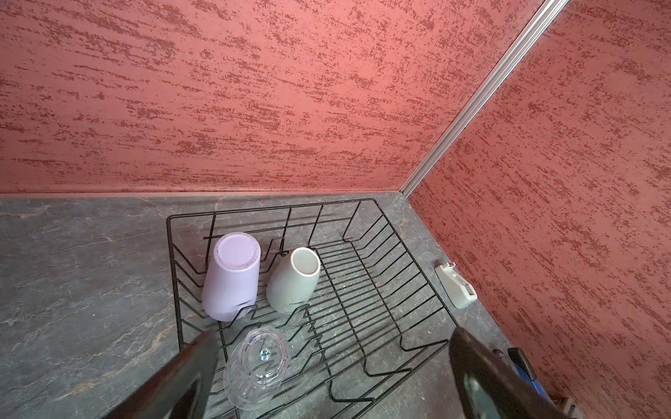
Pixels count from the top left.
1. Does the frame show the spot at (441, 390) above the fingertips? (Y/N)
N
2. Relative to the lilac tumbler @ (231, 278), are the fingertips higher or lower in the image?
lower
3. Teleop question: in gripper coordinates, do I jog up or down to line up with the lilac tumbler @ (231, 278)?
down
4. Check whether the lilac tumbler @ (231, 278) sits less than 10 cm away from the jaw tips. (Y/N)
N
